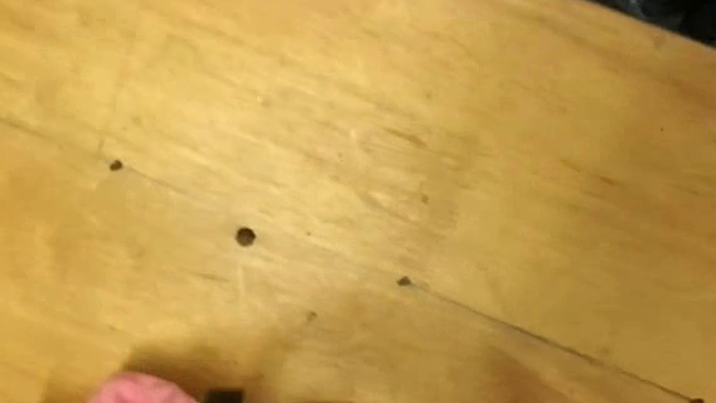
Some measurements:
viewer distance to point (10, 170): 445 millimeters
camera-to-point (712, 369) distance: 415 millimeters
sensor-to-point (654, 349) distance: 417 millimeters
